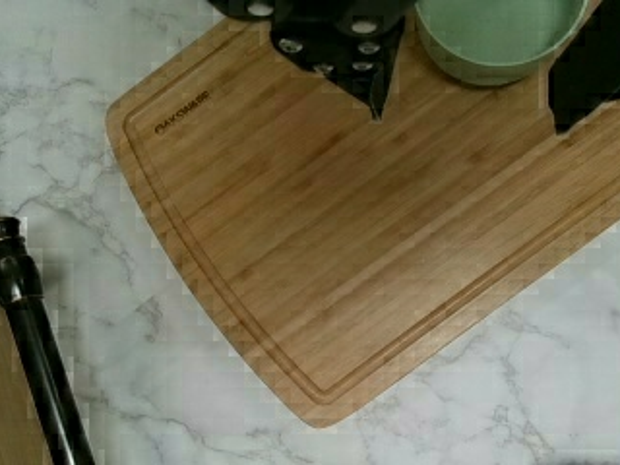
- farther from camera: the spot at pixel x=66, y=55 or the cutting board at pixel x=361, y=252?
- The spot at pixel x=66, y=55.
- Range to the spot at pixel x=297, y=217? Report lengths in centimetres. A rough figure will do.
- ~44 centimeters.
- Tell me the distance from the camera to the spot at pixel x=185, y=51. Report lengths in centimetres. A rough figure will do.
- ~48 centimeters.
- How much is the distance from the cutting board at pixel x=361, y=252 to the spot at pixel x=66, y=55? Report lengths in centimetres. A rough figure will do.
- ~29 centimeters.
